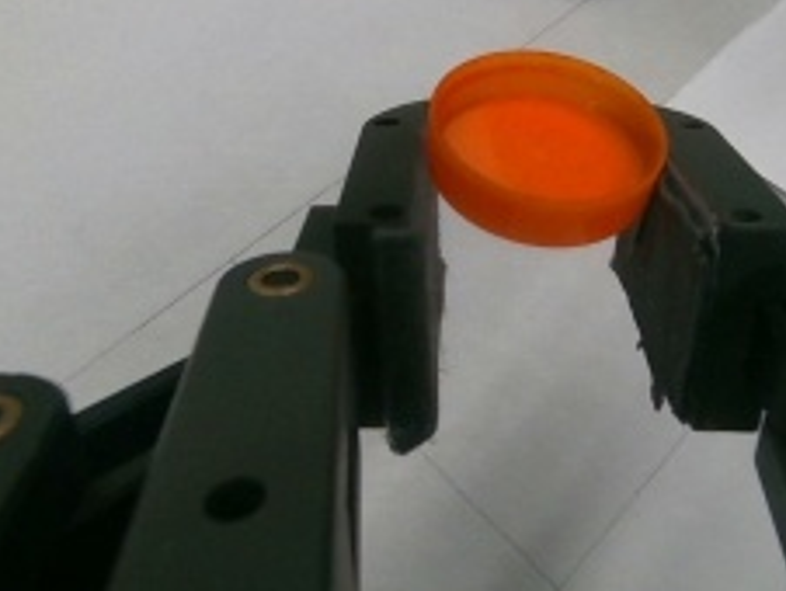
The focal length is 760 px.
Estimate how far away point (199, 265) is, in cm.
15.9
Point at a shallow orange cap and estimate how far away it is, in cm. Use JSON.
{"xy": [547, 144], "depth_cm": 8.4}
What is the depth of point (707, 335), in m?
0.076
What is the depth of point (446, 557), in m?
0.131
